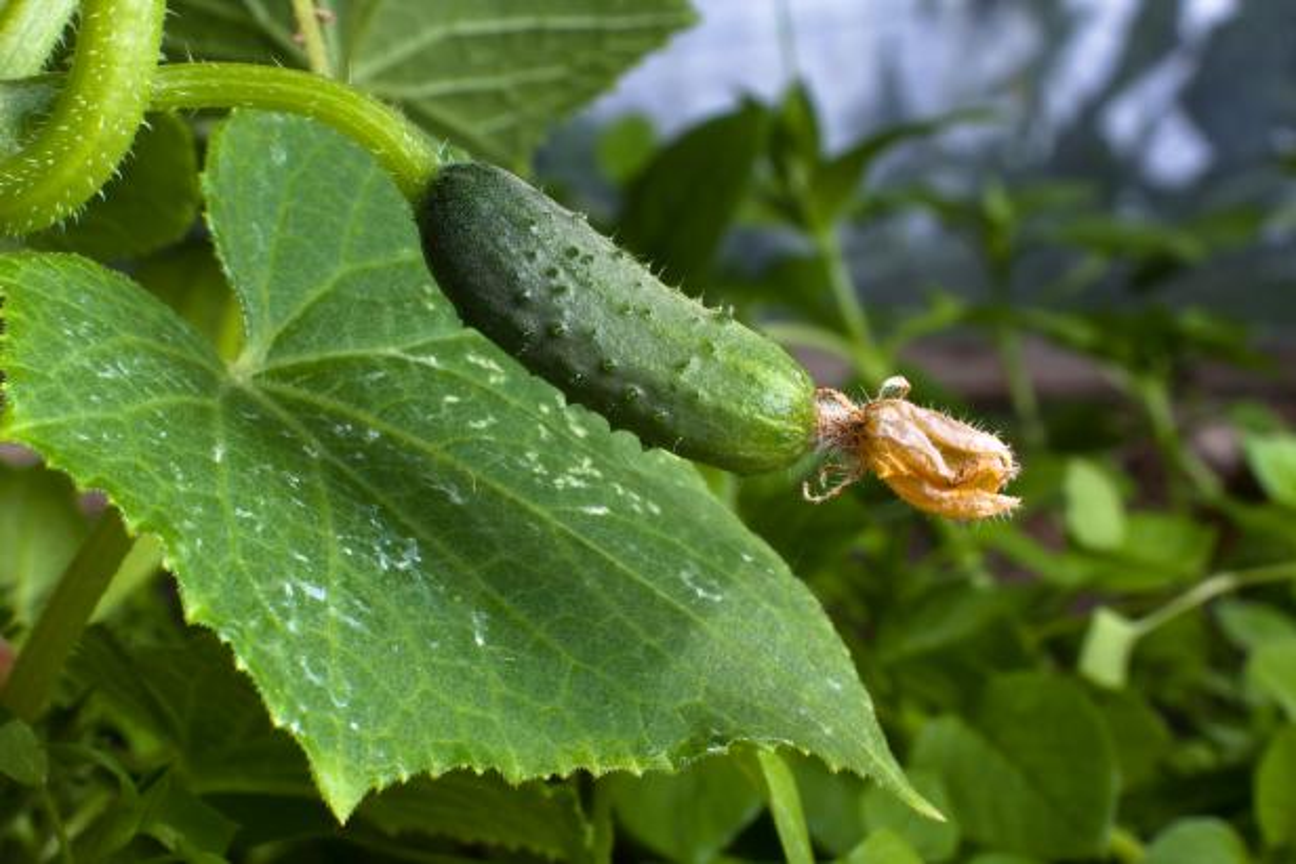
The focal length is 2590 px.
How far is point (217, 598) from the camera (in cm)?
40.4
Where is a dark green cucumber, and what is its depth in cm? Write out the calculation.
Pixel: (613, 326)
Opposite edges: (423, 204), (802, 453)
Size in pixels = sqrt((802 - 423)**2 + (453 - 204)**2) = 453 px
Physical size ~ 7.6 cm
Distance from the camera = focal length * physical size / size in pixels = 2590 * 7.6 / 453 = 43.5 cm
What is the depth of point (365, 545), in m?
0.434
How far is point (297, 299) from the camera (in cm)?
49.2
